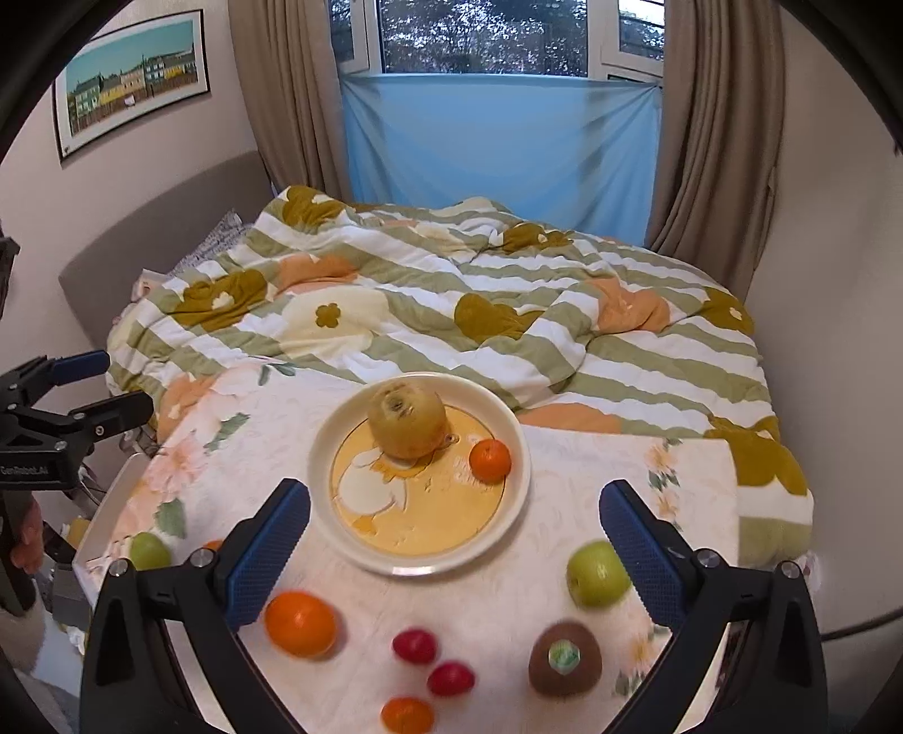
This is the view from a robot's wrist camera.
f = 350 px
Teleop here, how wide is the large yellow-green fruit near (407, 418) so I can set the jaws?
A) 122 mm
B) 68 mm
B) 68 mm
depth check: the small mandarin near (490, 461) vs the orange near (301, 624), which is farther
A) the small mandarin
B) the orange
A) the small mandarin
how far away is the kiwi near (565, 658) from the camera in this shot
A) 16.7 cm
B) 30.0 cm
A) 16.7 cm
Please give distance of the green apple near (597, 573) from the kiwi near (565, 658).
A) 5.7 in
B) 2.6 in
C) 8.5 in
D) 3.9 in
B) 2.6 in
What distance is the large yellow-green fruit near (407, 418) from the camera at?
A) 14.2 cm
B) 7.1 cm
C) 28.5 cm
C) 28.5 cm
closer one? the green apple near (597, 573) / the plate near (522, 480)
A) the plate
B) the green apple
B) the green apple
